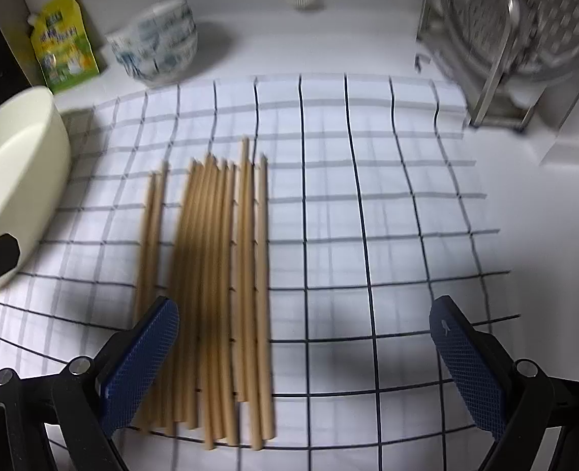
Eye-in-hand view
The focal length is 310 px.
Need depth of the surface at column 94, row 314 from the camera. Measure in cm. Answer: 22.7 cm
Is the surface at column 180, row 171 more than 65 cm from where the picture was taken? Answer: no
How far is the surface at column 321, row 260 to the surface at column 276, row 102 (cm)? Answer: 17.6 cm
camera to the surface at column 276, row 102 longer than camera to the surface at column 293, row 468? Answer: yes
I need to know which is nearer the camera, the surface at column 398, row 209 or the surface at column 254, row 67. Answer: the surface at column 398, row 209
